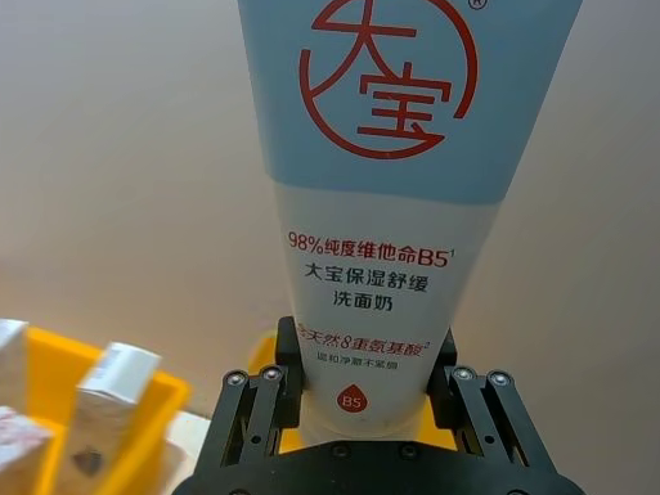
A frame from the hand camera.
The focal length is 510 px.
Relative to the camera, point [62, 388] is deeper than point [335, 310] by 0.258 metres.
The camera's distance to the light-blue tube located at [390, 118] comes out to 0.114 metres.
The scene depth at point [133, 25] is 0.402 metres.
